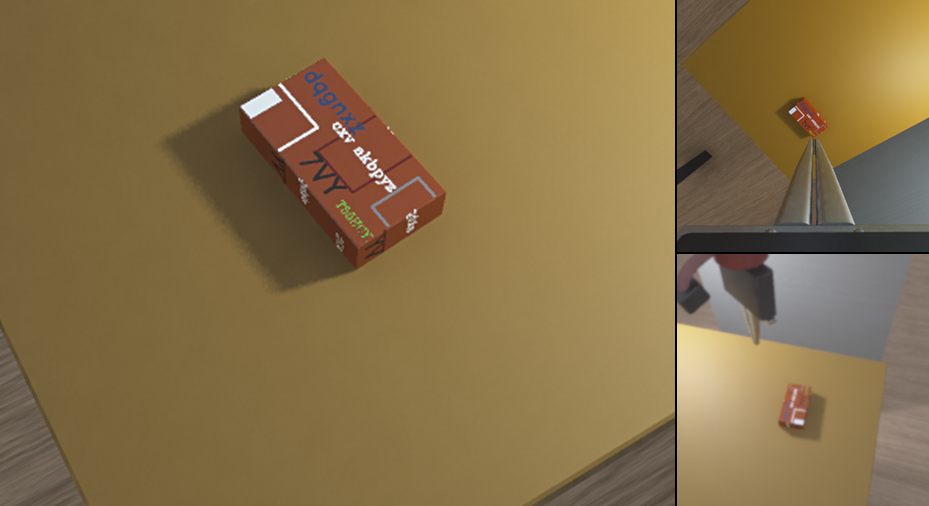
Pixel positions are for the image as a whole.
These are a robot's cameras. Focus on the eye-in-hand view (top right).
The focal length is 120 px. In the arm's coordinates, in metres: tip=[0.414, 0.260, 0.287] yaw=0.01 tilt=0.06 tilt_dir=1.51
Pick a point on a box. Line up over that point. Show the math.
Box: pixel (808, 117)
Spot straight below the gripper: (813, 98)
Gap right in the picture ≈ -0.014 m
Gap up in the picture ≈ -0.049 m
Picture right, in the arm's axes = (cos(yaw), sin(yaw)) = (cos(0.01), sin(0.01)) = (1.000, 0.010)
Picture up, in the arm's axes = (-sin(yaw), cos(yaw)) = (-0.010, 1.000)
Move = gap right × picture right + gap up × picture up = -0.014 × (1.000, 0.010) + (-0.049) × (-0.010, 1.000) = (-0.014, -0.049) m
New position = tip + move = (0.414, 0.260) + (-0.014, -0.049) = (0.400, 0.211) m
Distance to move = √((-0.014)² + (-0.049)²) = 0.051 m
Lined up before the move (within 0.02 m)? 0.051 ≥ 0.02, so no
